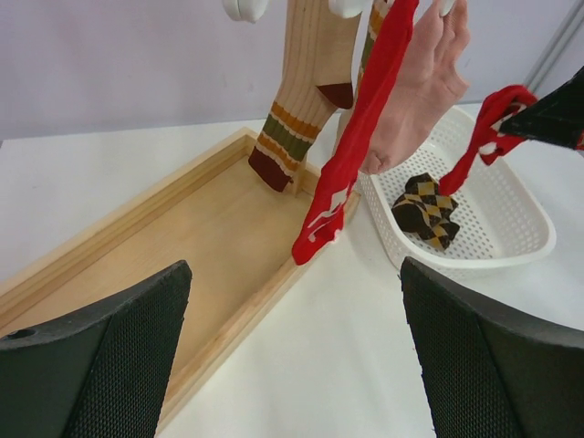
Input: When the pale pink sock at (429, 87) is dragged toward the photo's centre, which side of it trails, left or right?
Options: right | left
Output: right
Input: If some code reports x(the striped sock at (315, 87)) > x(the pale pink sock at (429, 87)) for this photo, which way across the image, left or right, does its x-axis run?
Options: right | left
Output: left
